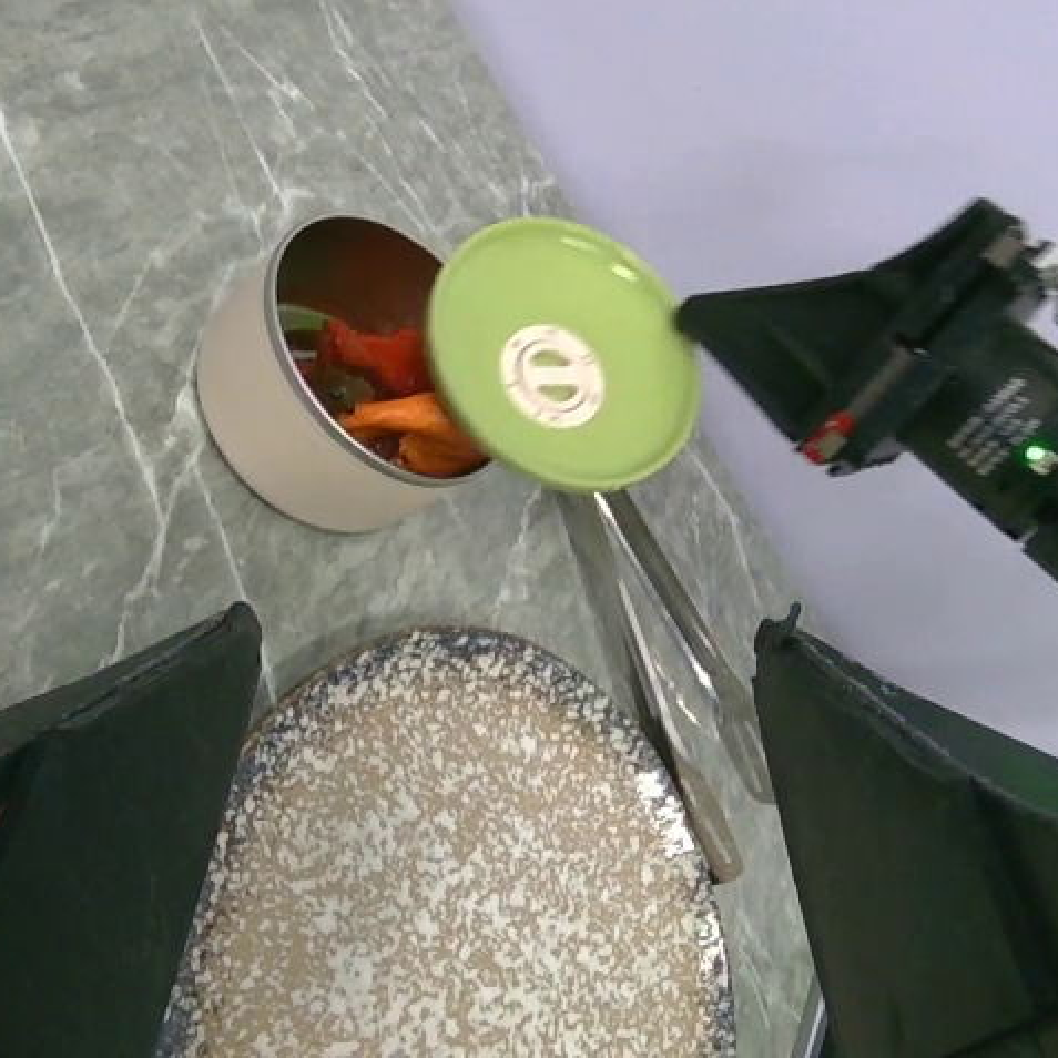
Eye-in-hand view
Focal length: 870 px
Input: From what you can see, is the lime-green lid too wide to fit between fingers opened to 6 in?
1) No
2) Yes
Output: 1
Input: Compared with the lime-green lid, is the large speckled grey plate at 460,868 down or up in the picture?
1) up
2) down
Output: 2
